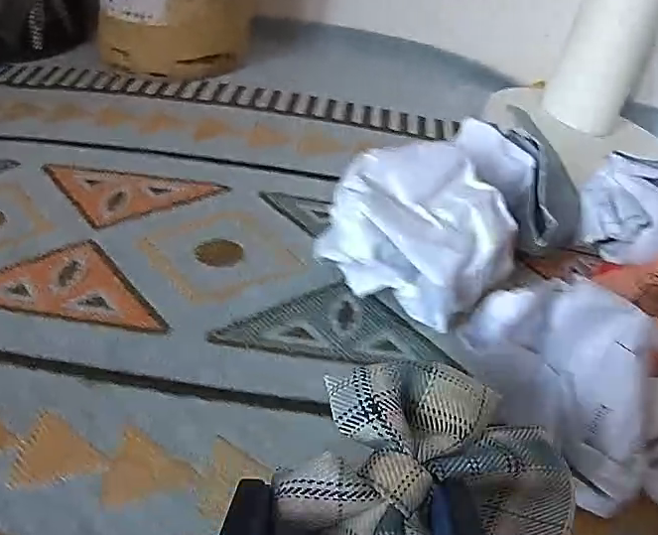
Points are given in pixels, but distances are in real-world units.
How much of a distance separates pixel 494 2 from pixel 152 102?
0.233 meters

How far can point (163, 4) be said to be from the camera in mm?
301

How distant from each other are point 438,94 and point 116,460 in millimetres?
301

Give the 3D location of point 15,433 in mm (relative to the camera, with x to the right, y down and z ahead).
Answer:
(-90, 45, 153)

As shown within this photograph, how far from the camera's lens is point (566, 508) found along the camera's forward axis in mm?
124

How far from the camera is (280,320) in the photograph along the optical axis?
20.5cm

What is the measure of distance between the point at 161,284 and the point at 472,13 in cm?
29.5

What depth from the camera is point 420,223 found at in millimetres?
189

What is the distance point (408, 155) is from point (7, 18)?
28.2 cm

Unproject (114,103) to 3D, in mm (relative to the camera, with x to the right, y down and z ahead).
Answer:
(-113, -89, 303)

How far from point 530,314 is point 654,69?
33.8 cm

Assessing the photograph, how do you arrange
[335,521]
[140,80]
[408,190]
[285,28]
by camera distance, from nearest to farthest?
1. [335,521]
2. [408,190]
3. [140,80]
4. [285,28]

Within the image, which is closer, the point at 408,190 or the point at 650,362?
the point at 650,362

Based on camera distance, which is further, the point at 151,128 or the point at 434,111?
the point at 434,111

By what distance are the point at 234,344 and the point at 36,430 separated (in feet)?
0.224

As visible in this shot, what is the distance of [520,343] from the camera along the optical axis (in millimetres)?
165

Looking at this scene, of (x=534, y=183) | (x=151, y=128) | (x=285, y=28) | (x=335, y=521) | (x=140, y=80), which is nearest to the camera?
(x=335, y=521)

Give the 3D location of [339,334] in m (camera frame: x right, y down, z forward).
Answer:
(0.004, 0.022, 0.204)

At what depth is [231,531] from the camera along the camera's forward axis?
0.306 feet

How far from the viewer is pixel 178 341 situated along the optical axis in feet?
0.621

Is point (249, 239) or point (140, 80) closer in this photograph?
point (249, 239)

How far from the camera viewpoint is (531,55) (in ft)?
1.298

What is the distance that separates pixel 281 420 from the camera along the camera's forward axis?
0.569 feet
